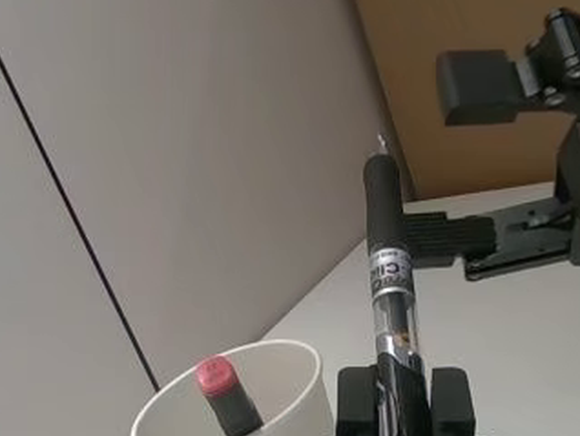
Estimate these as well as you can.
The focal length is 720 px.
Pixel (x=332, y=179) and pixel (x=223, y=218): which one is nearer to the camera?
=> Pixel (x=223, y=218).
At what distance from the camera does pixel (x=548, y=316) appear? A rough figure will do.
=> Somewhere near 503 millimetres.
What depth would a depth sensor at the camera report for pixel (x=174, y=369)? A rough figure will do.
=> I'd say 583 millimetres.
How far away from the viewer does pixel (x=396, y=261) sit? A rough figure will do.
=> About 186 millimetres from the camera.
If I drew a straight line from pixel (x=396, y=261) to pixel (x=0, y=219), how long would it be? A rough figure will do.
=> About 367 millimetres, straight-line.
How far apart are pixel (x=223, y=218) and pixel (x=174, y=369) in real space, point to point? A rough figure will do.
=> Looks like 143 millimetres.
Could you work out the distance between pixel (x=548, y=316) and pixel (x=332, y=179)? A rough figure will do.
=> Close to 334 millimetres.
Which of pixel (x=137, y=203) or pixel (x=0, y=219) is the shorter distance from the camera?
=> Pixel (x=0, y=219), I think.
